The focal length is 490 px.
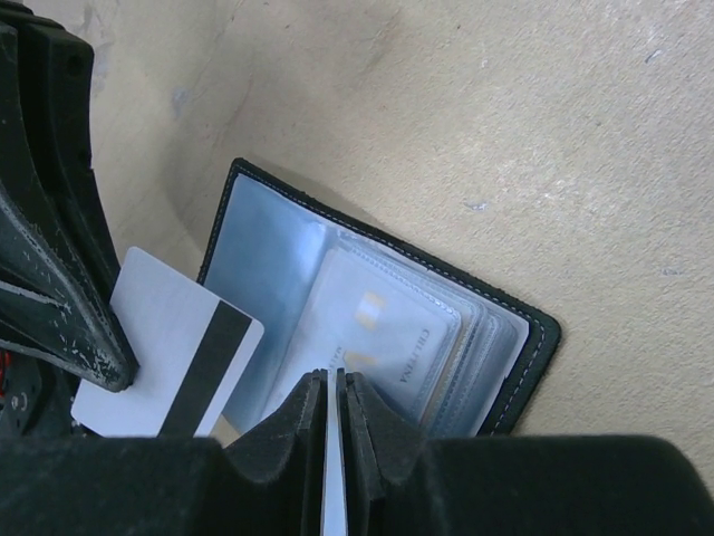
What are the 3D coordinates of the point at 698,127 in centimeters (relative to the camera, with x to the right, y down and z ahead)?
(8.3, -3.4, 11.9)

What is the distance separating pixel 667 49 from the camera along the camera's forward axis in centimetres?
12.4

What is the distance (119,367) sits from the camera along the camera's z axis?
6.54 inches

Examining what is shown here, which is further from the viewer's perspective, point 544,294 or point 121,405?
point 121,405

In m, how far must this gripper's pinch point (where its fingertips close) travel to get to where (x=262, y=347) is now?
0.056

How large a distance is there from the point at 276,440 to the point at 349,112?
136 millimetres

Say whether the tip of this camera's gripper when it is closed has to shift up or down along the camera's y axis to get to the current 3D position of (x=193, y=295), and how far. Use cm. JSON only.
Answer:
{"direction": "up", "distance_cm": 2.8}

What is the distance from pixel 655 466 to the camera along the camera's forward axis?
0.110 feet

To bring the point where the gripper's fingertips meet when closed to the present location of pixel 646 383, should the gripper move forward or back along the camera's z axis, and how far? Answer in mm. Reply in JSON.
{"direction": "back", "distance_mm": 23}

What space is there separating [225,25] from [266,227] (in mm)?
119

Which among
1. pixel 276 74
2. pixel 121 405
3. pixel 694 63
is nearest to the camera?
pixel 694 63

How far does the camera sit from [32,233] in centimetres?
14.8

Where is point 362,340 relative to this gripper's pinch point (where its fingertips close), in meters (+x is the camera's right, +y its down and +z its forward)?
(0.009, -0.015, 0.008)

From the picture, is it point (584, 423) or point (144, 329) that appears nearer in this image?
point (584, 423)

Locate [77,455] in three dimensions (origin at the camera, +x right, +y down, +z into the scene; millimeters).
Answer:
(-20, 13, 34)

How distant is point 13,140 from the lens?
145 millimetres

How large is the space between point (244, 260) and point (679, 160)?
15.4 cm

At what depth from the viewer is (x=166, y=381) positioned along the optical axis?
173 millimetres

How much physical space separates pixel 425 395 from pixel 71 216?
13.4 cm

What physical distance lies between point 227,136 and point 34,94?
91 mm

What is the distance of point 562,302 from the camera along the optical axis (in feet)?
0.446

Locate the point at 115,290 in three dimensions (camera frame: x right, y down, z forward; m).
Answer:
(-0.084, 0.008, 0.166)

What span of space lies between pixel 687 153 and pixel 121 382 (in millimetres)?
185

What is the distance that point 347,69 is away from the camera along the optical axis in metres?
0.190

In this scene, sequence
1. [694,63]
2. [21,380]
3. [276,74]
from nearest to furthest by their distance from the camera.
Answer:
[694,63], [276,74], [21,380]

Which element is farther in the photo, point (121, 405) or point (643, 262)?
point (121, 405)

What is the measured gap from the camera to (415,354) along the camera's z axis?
0.141 m
